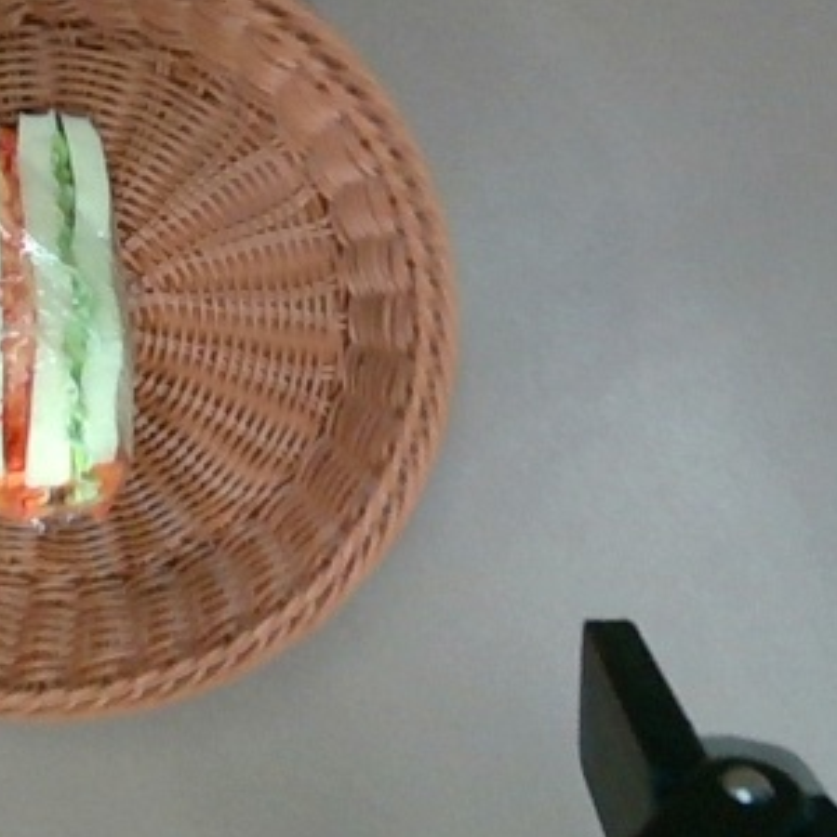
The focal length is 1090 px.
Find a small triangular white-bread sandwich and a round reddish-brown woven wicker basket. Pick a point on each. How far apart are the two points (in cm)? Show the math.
Small triangular white-bread sandwich: at (37, 313), depth ≈ 35.6 cm
Round reddish-brown woven wicker basket: at (322, 433), depth ≈ 42.1 cm
Difference across the image ≈ 10.1 cm
Depth difference = 42.1 - 35.6 = 6.5 cm
Total distance = √(difference across the image² + depth difference²) = √(10.1² + 6.5²) = 12.0 cm
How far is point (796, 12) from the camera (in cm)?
42.8
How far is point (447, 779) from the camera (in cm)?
46.6
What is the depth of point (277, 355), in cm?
41.9
